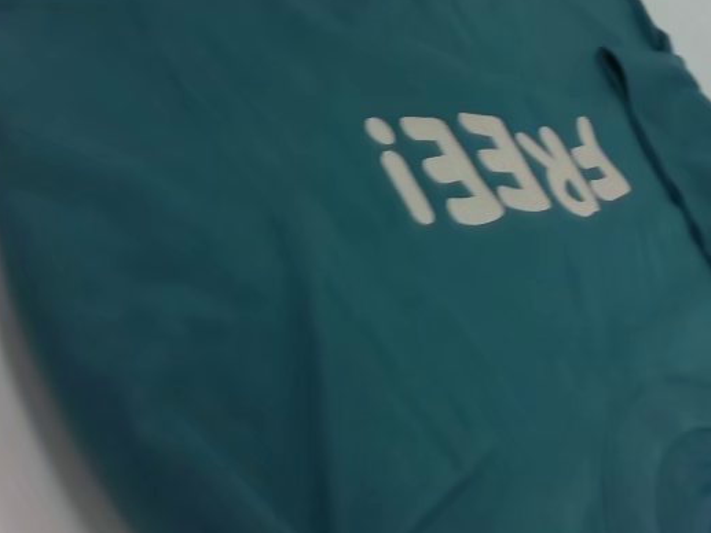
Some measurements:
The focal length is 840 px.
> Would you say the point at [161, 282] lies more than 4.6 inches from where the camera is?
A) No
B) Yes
B) Yes
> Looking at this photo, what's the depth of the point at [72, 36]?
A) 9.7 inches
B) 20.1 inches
A) 9.7 inches
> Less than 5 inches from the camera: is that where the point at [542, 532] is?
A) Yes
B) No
B) No
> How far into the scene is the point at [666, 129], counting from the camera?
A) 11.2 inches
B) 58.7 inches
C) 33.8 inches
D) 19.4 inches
D) 19.4 inches
